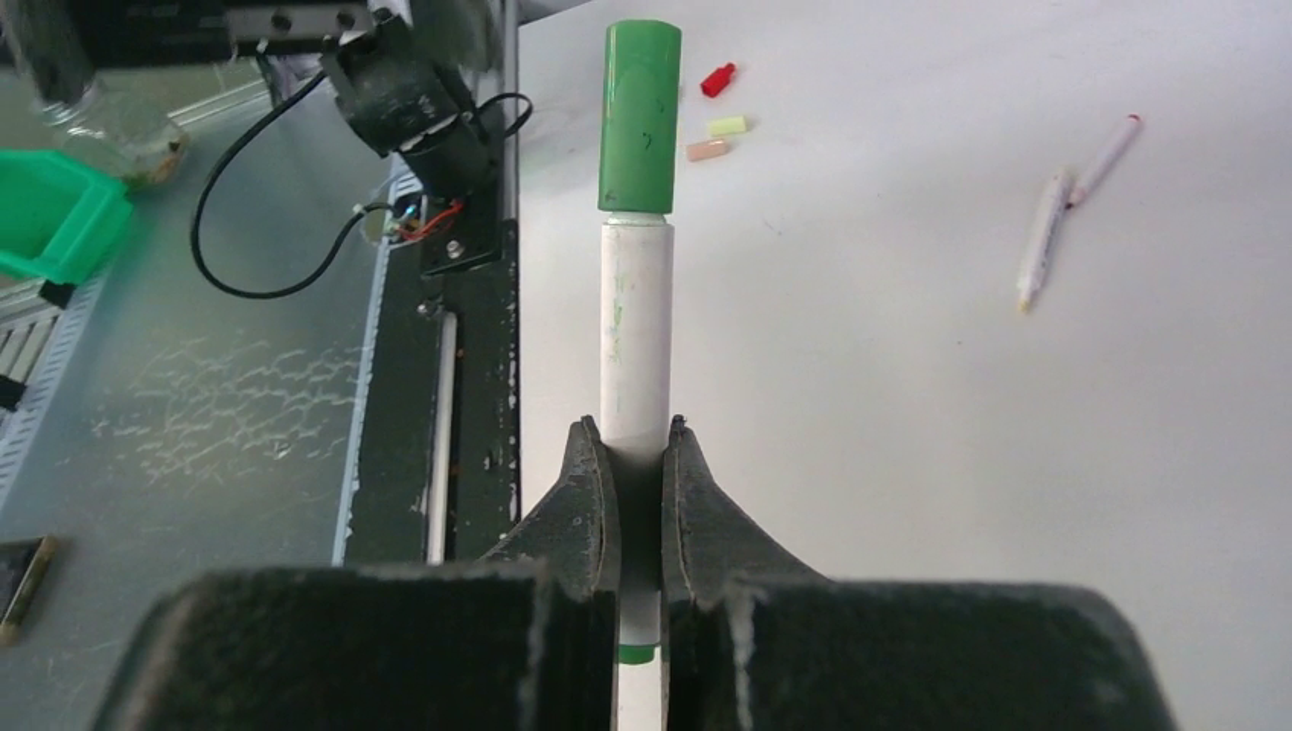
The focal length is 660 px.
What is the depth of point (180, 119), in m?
0.816
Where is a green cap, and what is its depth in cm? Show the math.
Position in the image: (643, 41)
Edges: (603, 114), (676, 118)
Size in pixels = √((676 − 603)² + (118 − 114)²) = 73 px
Real size ≈ 1.2 cm
Depth = focal length × real size / size in pixels = 660 × 1.2 / 73 = 10.8 cm
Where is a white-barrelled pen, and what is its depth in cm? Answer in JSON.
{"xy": [1056, 194], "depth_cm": 40.8}
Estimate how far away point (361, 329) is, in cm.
52.5
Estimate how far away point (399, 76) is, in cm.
45.1
